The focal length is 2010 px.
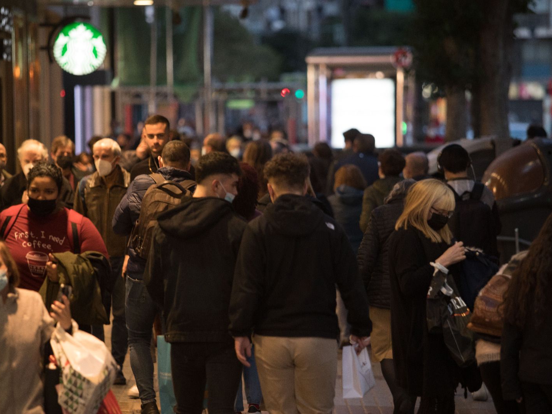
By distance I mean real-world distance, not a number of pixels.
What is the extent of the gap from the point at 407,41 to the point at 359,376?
2455 centimetres

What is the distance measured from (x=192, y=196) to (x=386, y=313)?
381 centimetres

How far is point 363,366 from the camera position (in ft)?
38.8

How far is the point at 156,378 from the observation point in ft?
57.4

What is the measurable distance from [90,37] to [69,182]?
36.9 ft

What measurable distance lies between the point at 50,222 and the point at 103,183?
4.60 m

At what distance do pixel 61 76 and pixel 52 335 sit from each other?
89.3ft

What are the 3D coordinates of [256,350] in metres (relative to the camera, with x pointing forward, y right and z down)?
(10.20, -0.10, 0.73)

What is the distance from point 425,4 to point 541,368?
78.6 ft

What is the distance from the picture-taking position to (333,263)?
33.4ft

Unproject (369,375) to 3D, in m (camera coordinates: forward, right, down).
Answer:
(11.87, 0.55, 0.99)

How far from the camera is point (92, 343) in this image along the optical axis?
10150 millimetres

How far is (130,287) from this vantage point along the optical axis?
1361cm

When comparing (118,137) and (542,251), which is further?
(118,137)

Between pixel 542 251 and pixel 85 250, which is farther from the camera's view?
pixel 85 250

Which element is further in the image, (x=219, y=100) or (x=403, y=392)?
(x=219, y=100)

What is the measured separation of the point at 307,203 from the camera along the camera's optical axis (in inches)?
399

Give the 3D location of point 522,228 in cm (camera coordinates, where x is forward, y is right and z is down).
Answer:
(2042, 250, 21)

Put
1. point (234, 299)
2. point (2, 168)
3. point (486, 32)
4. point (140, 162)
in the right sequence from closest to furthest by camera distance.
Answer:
point (234, 299), point (140, 162), point (2, 168), point (486, 32)

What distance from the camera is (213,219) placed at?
33.9ft

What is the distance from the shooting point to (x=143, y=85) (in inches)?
2292

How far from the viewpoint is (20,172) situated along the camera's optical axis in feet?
55.7

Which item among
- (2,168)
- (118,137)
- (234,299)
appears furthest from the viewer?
(118,137)
